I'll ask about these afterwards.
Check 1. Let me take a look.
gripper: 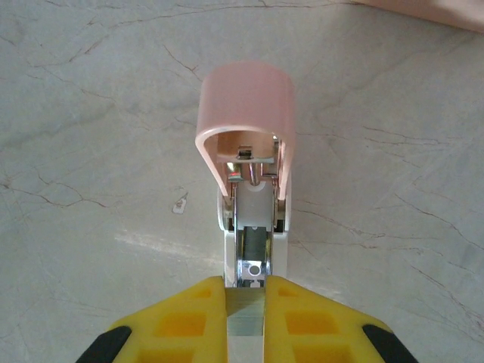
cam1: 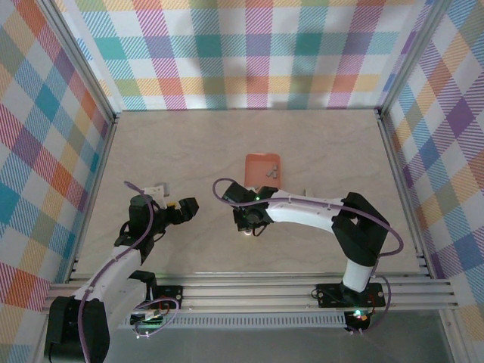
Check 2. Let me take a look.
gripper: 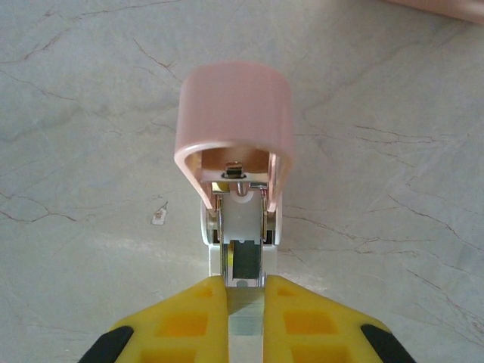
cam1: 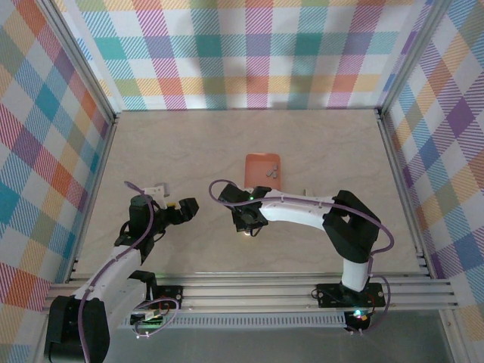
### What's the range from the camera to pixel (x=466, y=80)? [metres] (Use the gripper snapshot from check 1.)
0.116

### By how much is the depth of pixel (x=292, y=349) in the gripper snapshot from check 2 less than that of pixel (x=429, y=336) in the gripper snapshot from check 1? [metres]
0.079

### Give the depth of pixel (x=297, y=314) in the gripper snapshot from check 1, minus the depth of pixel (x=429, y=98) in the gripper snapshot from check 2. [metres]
-0.042

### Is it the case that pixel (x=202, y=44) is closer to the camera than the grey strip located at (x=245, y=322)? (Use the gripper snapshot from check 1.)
nope

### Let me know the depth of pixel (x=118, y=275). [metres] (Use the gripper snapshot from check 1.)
0.147

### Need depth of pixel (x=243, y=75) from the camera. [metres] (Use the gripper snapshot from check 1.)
0.059

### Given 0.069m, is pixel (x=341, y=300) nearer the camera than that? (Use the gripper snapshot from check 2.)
nope

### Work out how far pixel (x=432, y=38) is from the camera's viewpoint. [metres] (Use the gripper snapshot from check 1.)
0.115

